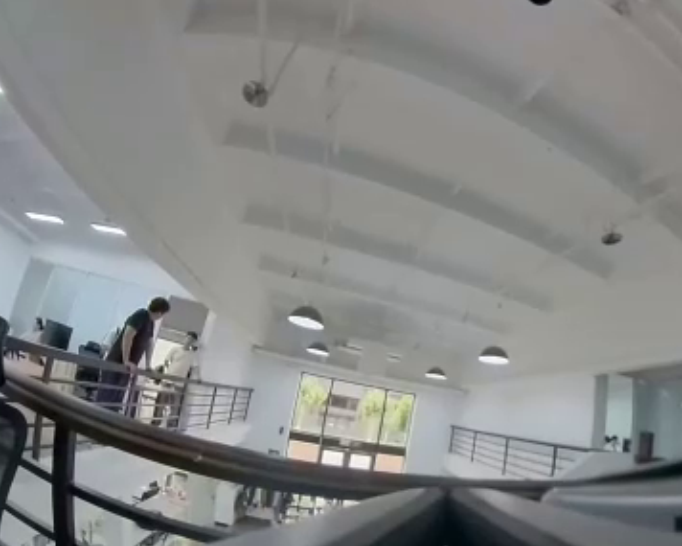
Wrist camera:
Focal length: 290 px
* **distance from camera to the point at (426,146) (m):** 2.91
* **the point at (204,317)–the point at (194,265) distance (m):** 1.48
* **more distant of the point at (194,265) / the point at (223,115):** point at (194,265)
* **the point at (426,225) distance from lens (m):** 3.85
* **camera-to-point at (510,468) distance (m):** 3.72
* **lens-to-point at (167,341) distance (m):** 4.73
* **the point at (510,468)–the point at (167,341) distance (m):** 6.39
